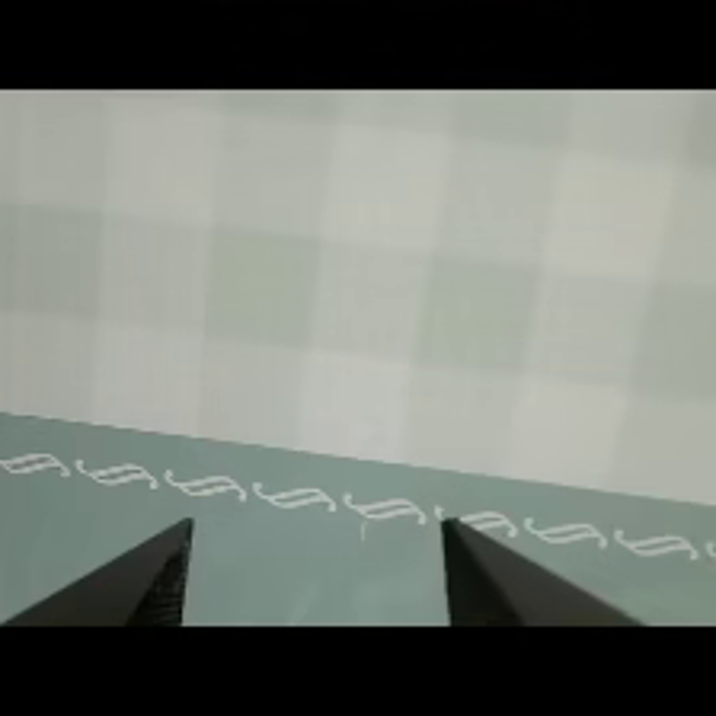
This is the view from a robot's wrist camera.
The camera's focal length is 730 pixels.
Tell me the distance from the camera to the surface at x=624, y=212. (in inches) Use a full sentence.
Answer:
The camera sees the surface at x=624, y=212 at a depth of 10.3 inches.
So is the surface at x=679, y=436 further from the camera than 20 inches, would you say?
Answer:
no
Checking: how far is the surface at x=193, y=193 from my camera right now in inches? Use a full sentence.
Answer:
The surface at x=193, y=193 sits 10.5 inches from the camera.
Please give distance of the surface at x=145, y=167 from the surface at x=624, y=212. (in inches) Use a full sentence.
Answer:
The actual distance between the surface at x=145, y=167 and the surface at x=624, y=212 is close to 6.8 inches.
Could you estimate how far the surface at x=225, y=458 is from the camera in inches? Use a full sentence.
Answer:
The camera sees the surface at x=225, y=458 at a depth of 11.3 inches.
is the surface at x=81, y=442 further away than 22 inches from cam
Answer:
no
